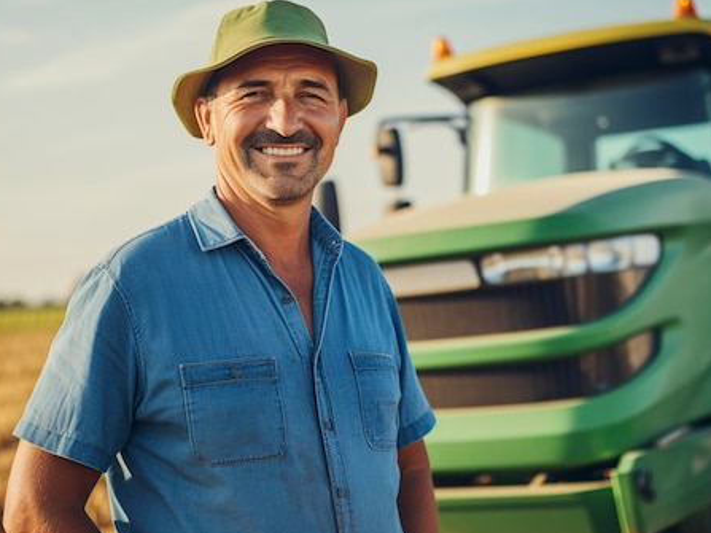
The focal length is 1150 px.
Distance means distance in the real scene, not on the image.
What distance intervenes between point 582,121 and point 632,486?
6.27ft

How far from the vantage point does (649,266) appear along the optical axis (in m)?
4.39

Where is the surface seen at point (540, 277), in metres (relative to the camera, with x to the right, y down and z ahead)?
(0.71, 0.04, 4.38)

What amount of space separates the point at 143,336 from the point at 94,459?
0.71ft

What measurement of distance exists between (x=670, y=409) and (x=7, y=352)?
28.7m

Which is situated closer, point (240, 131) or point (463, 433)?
point (240, 131)

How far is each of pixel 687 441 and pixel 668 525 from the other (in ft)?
1.16

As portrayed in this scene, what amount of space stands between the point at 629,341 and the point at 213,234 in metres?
2.60

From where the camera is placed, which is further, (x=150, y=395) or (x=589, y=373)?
(x=589, y=373)

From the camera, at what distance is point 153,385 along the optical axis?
1944 millimetres

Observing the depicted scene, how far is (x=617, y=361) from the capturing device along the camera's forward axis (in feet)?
14.2

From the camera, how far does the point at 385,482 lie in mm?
2176

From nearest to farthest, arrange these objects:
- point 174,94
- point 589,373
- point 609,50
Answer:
1. point 174,94
2. point 589,373
3. point 609,50

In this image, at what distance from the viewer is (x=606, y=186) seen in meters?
4.50

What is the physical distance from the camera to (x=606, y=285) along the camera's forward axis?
4.35 metres

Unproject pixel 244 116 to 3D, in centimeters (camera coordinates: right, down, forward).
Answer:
(-22, -29, 223)

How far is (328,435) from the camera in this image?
2.06 metres

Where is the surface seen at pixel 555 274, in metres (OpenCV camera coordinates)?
(0.76, 0.03, 4.35)

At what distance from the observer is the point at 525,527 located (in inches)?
162

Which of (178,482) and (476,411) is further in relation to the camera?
(476,411)

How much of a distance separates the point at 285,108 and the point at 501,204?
254 cm

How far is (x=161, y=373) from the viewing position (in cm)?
194

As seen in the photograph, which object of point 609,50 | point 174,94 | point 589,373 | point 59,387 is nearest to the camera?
point 59,387
